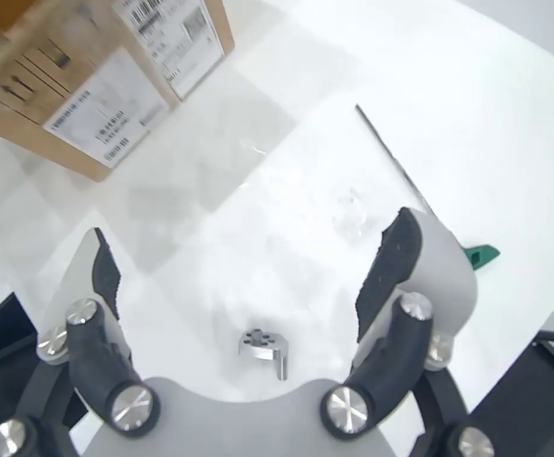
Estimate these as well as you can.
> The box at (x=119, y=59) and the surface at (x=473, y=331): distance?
39.0 cm
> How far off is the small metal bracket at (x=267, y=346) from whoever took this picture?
24.8 cm
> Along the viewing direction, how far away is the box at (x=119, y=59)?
22.7 cm
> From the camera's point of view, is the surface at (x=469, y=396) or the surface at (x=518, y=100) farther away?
the surface at (x=518, y=100)
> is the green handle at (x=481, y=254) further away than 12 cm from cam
yes
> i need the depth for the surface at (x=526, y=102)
27.9 cm
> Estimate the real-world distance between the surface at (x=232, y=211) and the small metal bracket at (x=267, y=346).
13.3 cm
